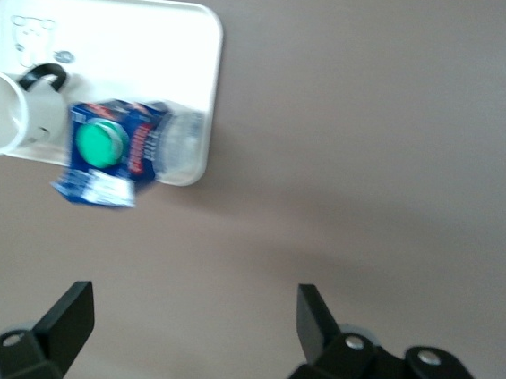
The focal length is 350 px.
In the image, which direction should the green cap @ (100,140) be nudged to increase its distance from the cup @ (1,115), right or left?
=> right
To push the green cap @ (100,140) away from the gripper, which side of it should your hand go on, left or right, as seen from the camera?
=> right
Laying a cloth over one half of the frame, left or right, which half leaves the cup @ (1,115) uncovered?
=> right
